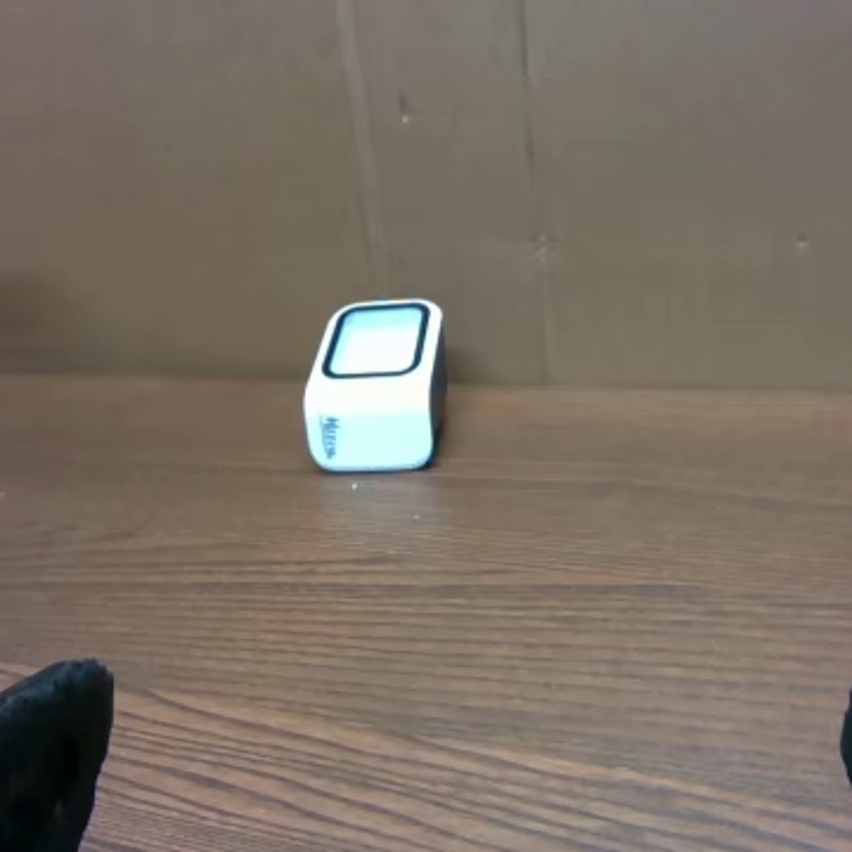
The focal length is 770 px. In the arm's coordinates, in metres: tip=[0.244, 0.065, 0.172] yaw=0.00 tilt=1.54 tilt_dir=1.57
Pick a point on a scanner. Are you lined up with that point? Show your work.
Scanner: pixel (379, 386)
Going straight down, the gripper lands: below the image
Error right in the image ≈ -0.082 m
Error up in the image ≈ 0.412 m
Image right, in the arm's axes = (cos(yaw), sin(yaw)) = (cos(0.00), sin(0.00)) = (1.000, 0.000)
Image up, in the arm's axes = (-sin(yaw), cos(yaw)) = (0.000, 1.000)
Move = error right * image right + error up * image up = -0.082 * (1.000, 0.000) + 0.412 * (0.000, 1.000) = (-0.082, 0.412) m
Goal = tip + move = (0.244, 0.065) + (-0.082, 0.412) = (0.162, 0.477) m
Length of the move = sqrt((-0.082)^2 + 0.412^2) = 0.420 m
Lined up (within 0.02 m)? 0.420 >= 0.02, so no
